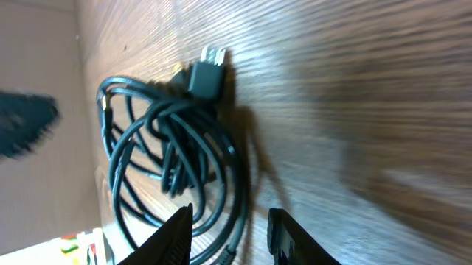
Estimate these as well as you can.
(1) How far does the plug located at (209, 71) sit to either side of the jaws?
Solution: 16 millimetres left
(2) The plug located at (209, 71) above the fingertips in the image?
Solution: yes
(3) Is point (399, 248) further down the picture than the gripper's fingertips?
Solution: yes
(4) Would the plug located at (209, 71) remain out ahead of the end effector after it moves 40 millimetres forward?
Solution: yes
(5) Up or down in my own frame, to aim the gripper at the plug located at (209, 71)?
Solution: up
